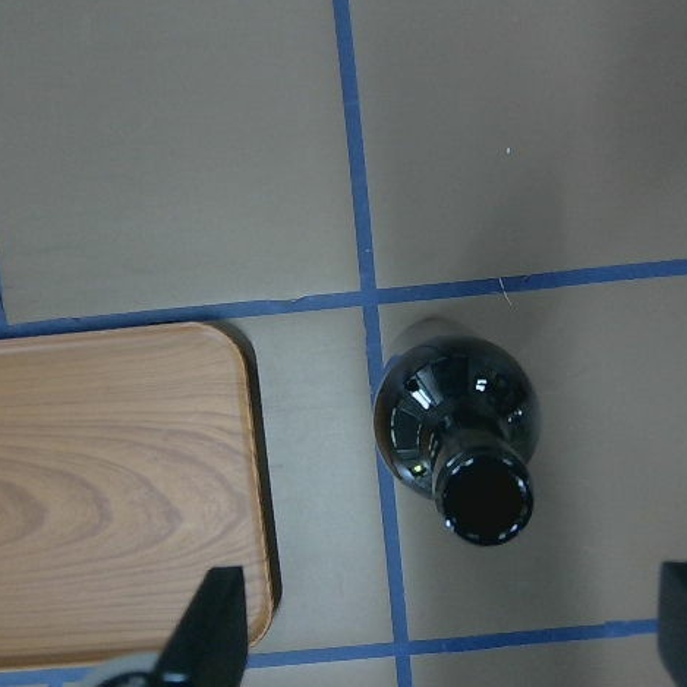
Prompt: Before grasping, in my camera's picture, do I need to go up or down to point straight at the bottle?
Response: up

Prompt: How far to the left or right of where the gripper is pointing is the bottle?
Response: right by 1.2 cm

Prompt: What is the forward (approach-axis) distance from the jaw tips to the bottle?
Response: 11.6 cm

